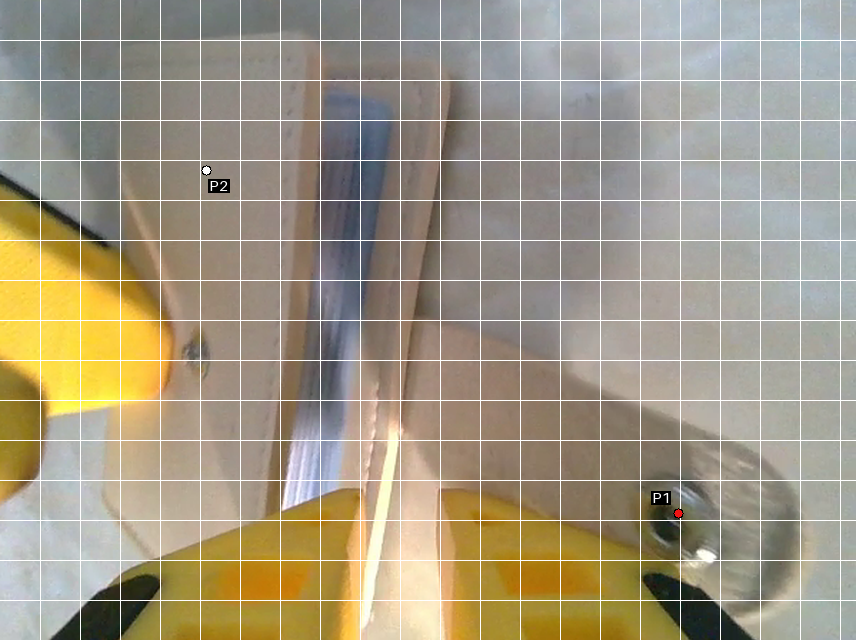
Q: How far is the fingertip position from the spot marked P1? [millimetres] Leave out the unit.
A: 42
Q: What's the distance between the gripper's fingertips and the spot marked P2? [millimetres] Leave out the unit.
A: 68
